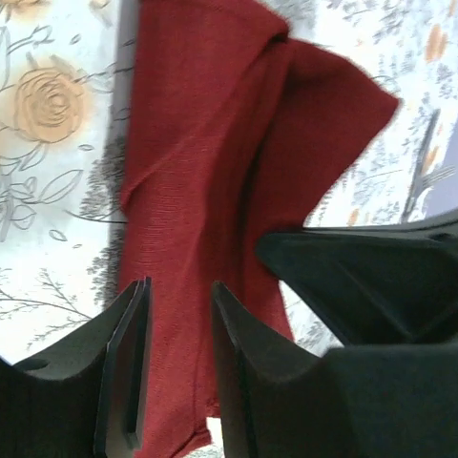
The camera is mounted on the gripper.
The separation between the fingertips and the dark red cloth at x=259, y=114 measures one hundred three millimetres.
